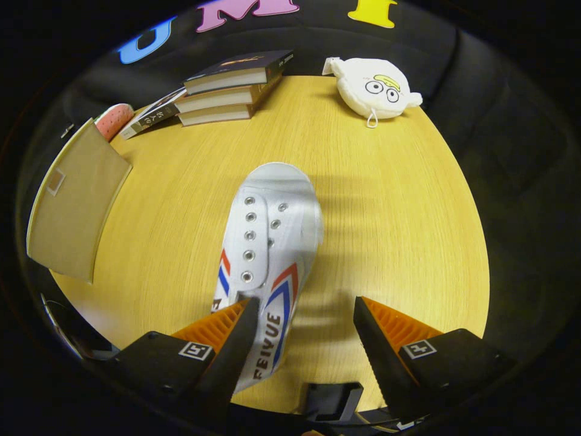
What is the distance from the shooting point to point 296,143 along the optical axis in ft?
0.920

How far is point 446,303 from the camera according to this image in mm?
148

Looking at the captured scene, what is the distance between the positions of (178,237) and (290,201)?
162 mm

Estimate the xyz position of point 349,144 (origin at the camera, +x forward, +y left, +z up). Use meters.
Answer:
(0.270, -0.086, 0.127)

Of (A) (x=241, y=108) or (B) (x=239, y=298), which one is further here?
(A) (x=241, y=108)

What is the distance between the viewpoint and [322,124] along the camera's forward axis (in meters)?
0.300

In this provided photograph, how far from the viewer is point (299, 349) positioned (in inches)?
6.06

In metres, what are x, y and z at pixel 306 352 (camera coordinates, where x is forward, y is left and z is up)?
(0.152, -0.012, -0.150)

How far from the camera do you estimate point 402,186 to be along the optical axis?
22.5cm

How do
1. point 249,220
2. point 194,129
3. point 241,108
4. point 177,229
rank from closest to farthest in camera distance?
1. point 249,220
2. point 177,229
3. point 241,108
4. point 194,129

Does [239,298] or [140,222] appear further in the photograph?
[140,222]

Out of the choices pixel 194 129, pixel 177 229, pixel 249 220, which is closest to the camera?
pixel 249 220

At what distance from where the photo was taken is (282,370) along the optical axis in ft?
0.471

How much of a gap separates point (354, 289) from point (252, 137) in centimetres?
29.3

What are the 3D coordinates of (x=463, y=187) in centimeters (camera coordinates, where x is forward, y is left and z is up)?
(21.3, -26.0, 5.8)

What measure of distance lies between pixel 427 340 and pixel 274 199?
0.545ft

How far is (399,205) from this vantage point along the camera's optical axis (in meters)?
0.213

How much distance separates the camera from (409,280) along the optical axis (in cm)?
17.1

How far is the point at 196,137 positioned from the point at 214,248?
263mm

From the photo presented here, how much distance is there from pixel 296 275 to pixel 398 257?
0.115 meters

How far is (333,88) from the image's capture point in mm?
379

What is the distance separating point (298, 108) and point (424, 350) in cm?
42.3

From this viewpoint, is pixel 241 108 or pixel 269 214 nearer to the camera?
pixel 269 214
